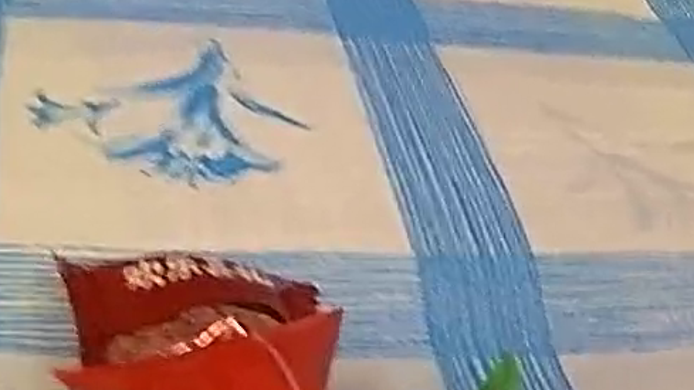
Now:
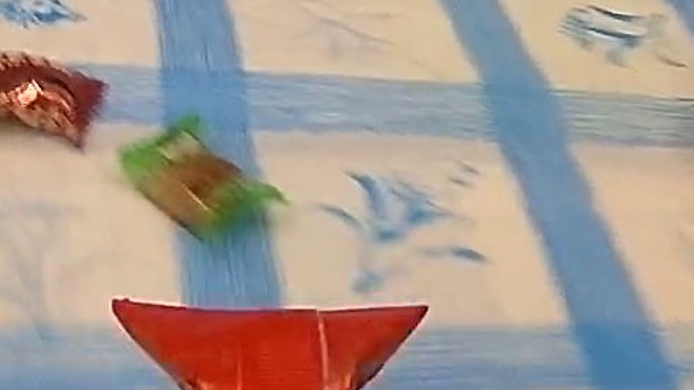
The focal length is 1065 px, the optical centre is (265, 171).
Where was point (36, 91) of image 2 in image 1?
[227, 327]
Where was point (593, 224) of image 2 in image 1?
out of view
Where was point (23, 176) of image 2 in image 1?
out of view
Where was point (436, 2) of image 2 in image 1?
out of view
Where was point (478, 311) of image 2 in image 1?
out of view
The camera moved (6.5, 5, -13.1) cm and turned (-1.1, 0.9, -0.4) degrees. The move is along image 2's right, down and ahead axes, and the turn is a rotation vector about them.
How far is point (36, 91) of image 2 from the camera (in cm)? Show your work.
In image 1: (227, 327)
Lens distortion: small
Without the rotation = (227, 327) rotated by (1.1, -0.9, 0.4) degrees = (209, 306)
Parallax in y = 306 - 91 = 215 px
Pixels from centre = 306 - 171 = 135 px
Depth = (focal length * move down - pixels from centre * move ahead) / parallax = (1065 * 5 - 135 * (-13.1)) / 215 = (5325 - (-1768.5)) / 215 = 7093.5 / 215 = 33.0 cm
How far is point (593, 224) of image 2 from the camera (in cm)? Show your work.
In image 1: out of view, so can't triangulate
Depth: about 34.7 cm
